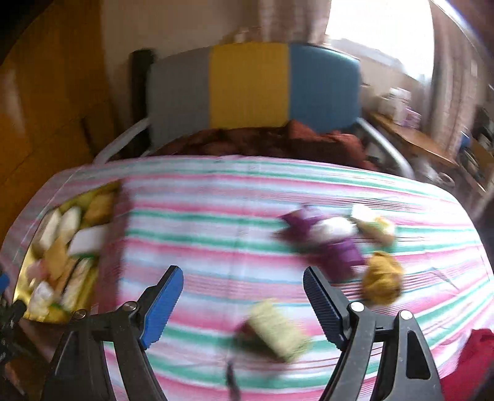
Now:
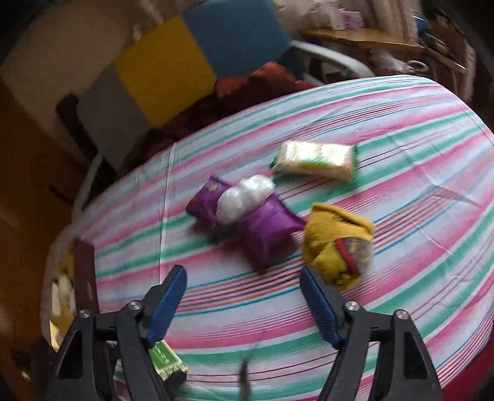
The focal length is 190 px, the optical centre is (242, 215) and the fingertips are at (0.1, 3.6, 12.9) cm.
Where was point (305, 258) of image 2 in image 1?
[365, 282]
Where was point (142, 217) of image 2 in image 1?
[217, 203]
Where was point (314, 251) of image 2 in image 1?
[375, 278]
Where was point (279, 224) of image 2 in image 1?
[354, 256]
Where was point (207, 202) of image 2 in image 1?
[305, 220]
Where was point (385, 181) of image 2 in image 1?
[407, 254]
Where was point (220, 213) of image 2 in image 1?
[317, 234]
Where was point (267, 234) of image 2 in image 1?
[346, 260]
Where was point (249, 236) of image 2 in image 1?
[333, 257]
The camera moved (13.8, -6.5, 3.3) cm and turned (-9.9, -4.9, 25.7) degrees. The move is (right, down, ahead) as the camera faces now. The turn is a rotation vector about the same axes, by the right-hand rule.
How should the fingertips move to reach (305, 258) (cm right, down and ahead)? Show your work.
Match in image 1: (365, 282)
Lens distortion: too large to triangulate
Depth ≈ 15.8 cm
Right of the camera ≈ 5.5 cm
Down from the camera ≈ 3.8 cm
From the fingertips = (right, down, depth) - fingertips = (5.5, 3.8, 15.8) - (0.1, 3.6, 12.9) = (5.4, 0.2, 2.9) cm
Between the fingers? no
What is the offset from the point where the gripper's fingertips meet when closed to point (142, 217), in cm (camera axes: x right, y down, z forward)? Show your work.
Match in image 1: (217, 203)
Lens distortion: too large to triangulate
Depth ≈ 29.3 cm
Right of the camera ≈ -17.2 cm
Down from the camera ≈ 0.5 cm
From the fingertips = (right, down, depth) - fingertips = (-17.2, 0.5, 29.3) - (0.1, 3.6, 12.9) = (-17.3, -3.1, 16.4) cm
Between the fingers? no
